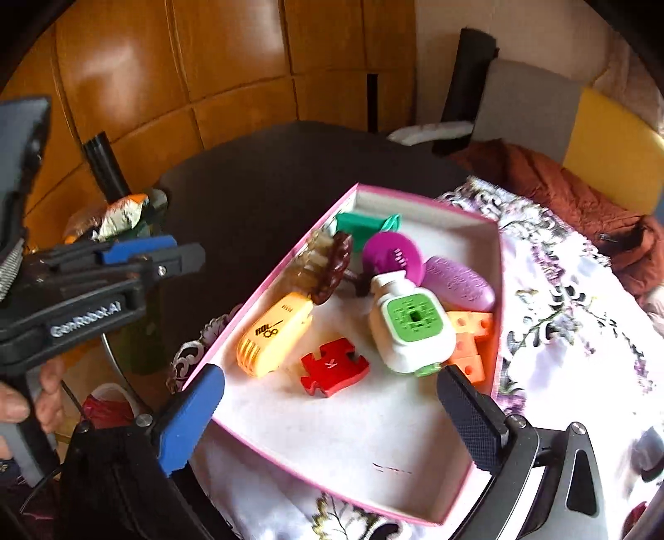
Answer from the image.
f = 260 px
### distance camera the pink-rimmed white box at x=415, y=198
~28.5 cm.

### Is the magenta disc at x=392, y=254 in front of the yellow trimmer at x=274, y=337, as seen from the camera?
No.

### How far apart are the magenta disc at x=392, y=254 and the yellow trimmer at x=274, y=337 in real space, point to point?
~11.3 cm.

### Check which of the brown peg hairbrush at x=328, y=266 and the spot at x=319, y=176 is farther from the camera.
The spot at x=319, y=176.

### Could you estimate how far the spot at x=478, y=108 is from the camera?
~66.7 cm.

### Which object has the greater depth, the spot at x=506, y=327 or the spot at x=192, y=212?
The spot at x=192, y=212.

### Are the camera and the spot at x=259, y=298 separated by more than 8.4 cm?
Yes.

### how far away is the spot at x=362, y=465 from the camera in this shot
~13.6 cm.

